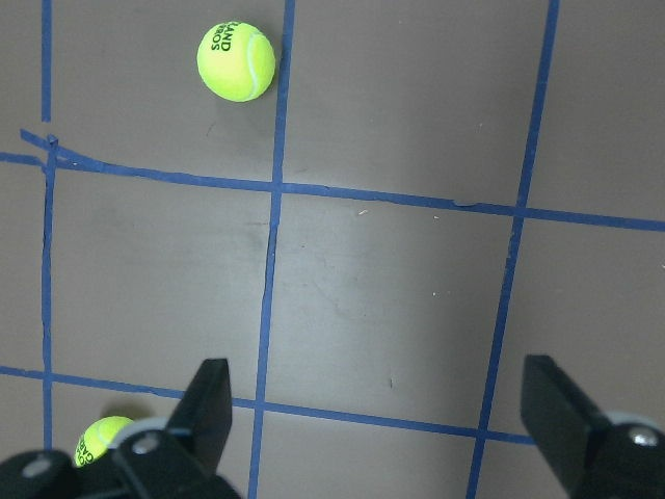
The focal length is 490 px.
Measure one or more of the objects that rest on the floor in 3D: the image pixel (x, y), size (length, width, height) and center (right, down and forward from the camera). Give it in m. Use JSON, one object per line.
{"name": "yellow tennis ball", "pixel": [236, 60], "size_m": [0.063, 0.062, 0.064], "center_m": [-0.081, -0.164, 0.436]}

